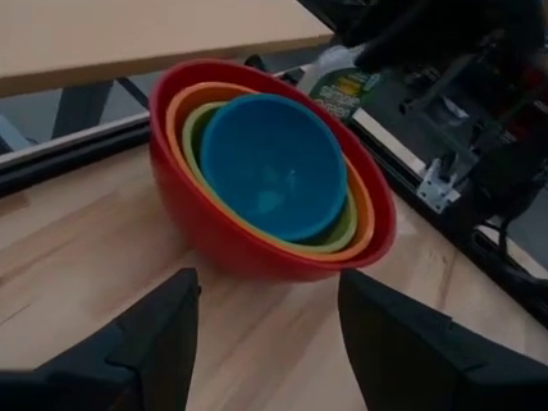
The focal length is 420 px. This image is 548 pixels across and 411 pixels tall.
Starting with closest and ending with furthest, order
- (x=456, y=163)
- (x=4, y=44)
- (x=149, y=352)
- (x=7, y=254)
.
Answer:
1. (x=149, y=352)
2. (x=7, y=254)
3. (x=4, y=44)
4. (x=456, y=163)

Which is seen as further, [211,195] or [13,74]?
[13,74]

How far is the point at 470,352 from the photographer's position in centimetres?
6.6

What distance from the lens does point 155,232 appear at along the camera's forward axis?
387 millimetres

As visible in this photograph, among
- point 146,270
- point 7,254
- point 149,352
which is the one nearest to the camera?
point 149,352

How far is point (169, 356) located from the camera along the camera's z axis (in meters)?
0.070

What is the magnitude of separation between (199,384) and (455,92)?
363.0cm

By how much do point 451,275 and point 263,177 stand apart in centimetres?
34.4

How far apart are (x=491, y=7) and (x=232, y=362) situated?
30.6 centimetres

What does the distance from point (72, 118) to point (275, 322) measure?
0.923 m

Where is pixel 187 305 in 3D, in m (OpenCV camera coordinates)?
(-0.018, 0.020, 0.083)

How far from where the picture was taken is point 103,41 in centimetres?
48.0

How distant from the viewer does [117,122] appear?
17.23 inches

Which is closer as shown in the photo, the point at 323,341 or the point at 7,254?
the point at 7,254

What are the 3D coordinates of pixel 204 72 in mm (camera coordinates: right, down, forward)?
(-72, -135, 421)

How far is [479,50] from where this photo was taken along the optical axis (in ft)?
0.985

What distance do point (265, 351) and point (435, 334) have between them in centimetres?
31.5

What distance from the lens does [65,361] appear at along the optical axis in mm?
57

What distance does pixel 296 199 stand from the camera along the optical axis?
45.1cm

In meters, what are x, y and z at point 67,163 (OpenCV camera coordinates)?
(-0.193, -0.039, 0.371)

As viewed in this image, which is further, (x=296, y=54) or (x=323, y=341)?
(x=296, y=54)

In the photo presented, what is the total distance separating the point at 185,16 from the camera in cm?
64.4
